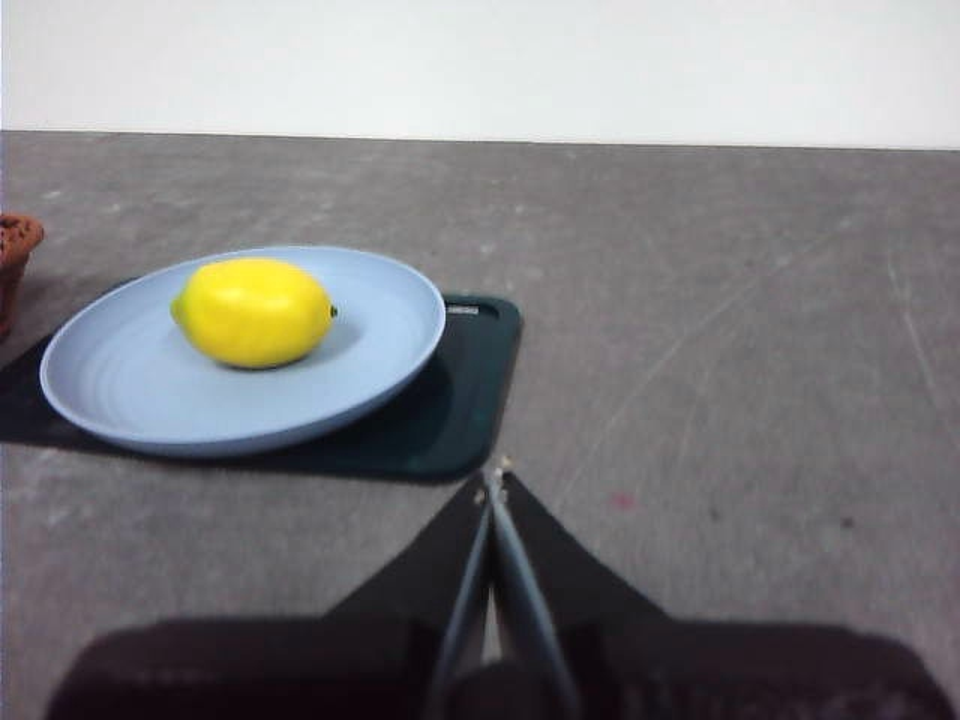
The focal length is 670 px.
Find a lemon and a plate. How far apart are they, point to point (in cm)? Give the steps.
Lemon: pixel (252, 311), depth: about 33.1 cm
Plate: pixel (105, 390), depth: about 33.9 cm
Gap across the image: about 8.5 cm
Depth gap = 33.9 - 33.1 = 0.8 cm
Distance = sqrt(gap across the image^2 + depth gap^2) = sqrt(8.5^2 + 0.8^2) = 8.5 cm
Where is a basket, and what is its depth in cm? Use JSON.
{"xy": [17, 242], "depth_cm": 37.9}
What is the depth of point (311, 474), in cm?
30.8
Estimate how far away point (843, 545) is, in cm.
26.8
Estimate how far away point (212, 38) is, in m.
0.709
